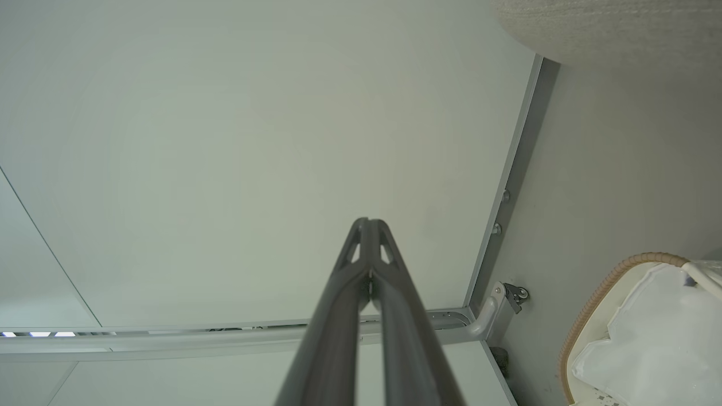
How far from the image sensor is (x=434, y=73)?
56.7 centimetres

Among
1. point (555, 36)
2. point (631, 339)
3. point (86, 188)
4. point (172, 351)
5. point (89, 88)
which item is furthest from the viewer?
point (172, 351)

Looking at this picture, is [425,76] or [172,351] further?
[172,351]

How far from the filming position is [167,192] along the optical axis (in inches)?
24.82

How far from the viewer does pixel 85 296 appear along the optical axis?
0.748 meters

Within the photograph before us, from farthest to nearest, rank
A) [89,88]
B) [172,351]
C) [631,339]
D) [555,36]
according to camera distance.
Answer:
1. [172,351]
2. [89,88]
3. [631,339]
4. [555,36]

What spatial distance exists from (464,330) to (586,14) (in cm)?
81.0

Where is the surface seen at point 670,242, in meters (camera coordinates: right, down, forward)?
(0.457, 0.058, 0.396)

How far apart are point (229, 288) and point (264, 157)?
41.9cm

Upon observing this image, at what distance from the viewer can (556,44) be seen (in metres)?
0.242

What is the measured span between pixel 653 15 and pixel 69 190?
3.053 feet

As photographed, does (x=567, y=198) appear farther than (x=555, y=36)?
Yes

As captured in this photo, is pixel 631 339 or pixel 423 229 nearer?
pixel 631 339

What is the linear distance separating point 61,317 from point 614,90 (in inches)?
56.82

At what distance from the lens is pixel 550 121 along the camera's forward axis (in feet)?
2.072

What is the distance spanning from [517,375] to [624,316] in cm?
52.0

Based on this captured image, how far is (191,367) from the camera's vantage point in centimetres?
71.8

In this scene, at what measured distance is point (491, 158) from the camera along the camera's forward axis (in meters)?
0.670

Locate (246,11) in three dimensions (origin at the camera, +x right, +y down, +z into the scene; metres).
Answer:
(-0.203, -0.340, 0.490)

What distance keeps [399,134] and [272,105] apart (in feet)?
0.899

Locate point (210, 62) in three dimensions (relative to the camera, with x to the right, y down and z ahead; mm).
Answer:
(-282, -264, 521)

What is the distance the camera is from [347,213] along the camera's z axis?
713 millimetres

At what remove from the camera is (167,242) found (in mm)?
695
